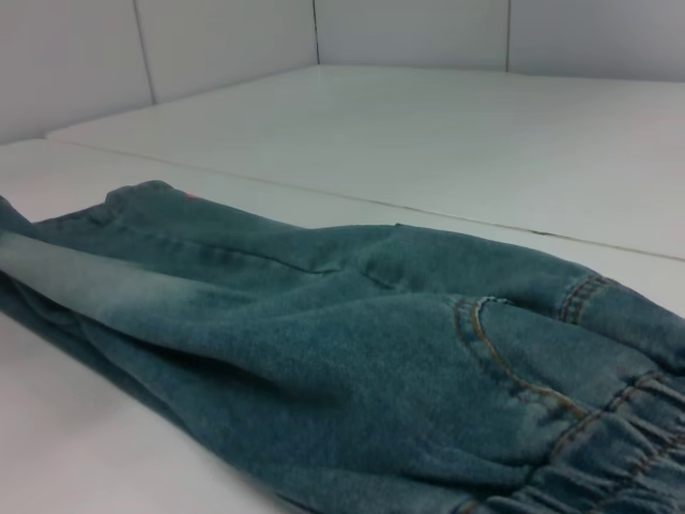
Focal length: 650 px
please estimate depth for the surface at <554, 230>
About 469 mm
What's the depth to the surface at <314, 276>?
About 390 mm
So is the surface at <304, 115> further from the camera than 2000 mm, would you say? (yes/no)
No
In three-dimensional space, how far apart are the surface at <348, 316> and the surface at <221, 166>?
About 433 mm
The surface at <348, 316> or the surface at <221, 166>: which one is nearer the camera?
The surface at <348, 316>
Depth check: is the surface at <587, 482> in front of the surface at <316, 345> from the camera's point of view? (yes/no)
Yes
